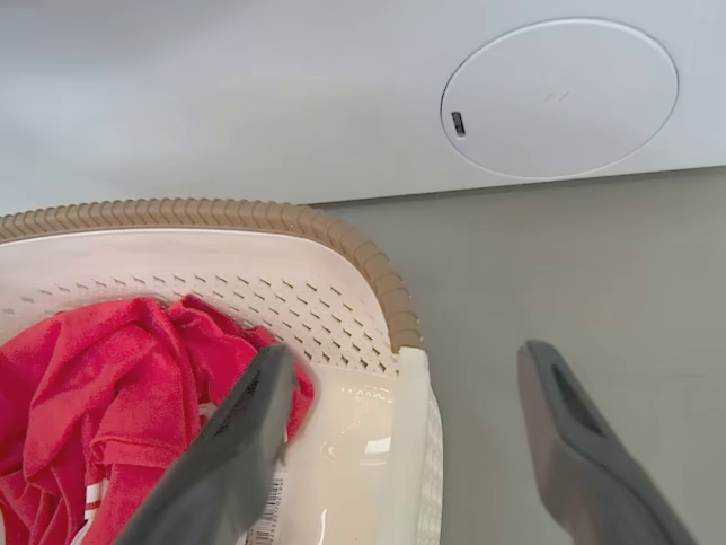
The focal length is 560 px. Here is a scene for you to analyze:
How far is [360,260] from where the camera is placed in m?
0.22

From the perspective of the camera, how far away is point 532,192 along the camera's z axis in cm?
34.5

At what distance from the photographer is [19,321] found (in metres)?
0.32

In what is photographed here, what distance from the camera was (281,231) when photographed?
23.2 cm

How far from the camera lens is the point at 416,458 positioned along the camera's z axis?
0.577ft
